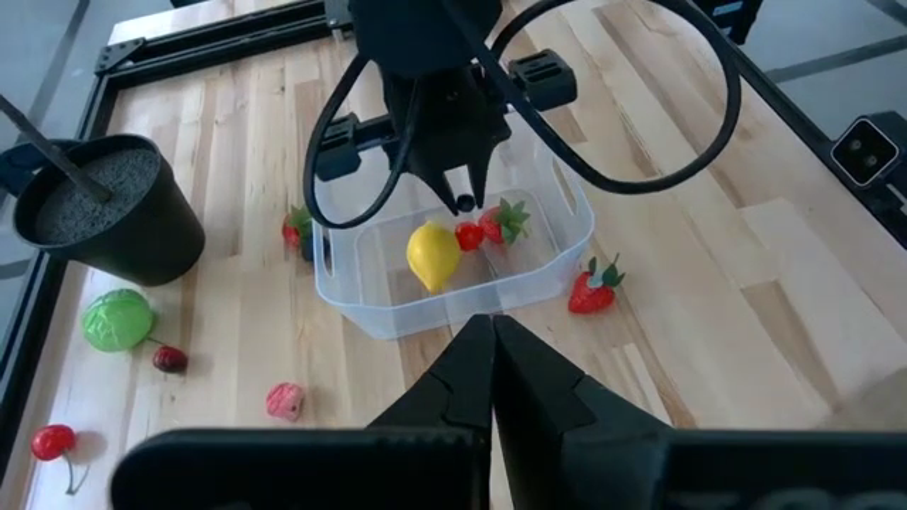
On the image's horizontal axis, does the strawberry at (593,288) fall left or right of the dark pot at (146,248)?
right
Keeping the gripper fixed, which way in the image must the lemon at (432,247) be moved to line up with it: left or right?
right
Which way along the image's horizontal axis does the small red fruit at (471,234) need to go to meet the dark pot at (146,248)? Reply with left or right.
left
